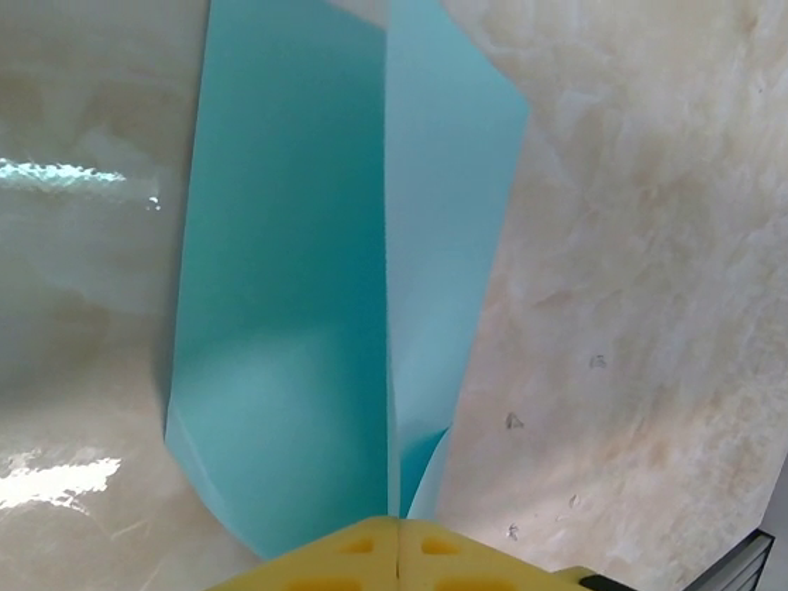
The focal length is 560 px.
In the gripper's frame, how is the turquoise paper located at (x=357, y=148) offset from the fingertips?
left 1.0 centimeters, then up 5.7 centimeters, then forward 6.2 centimeters

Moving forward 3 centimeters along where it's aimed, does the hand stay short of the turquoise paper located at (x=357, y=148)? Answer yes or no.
yes

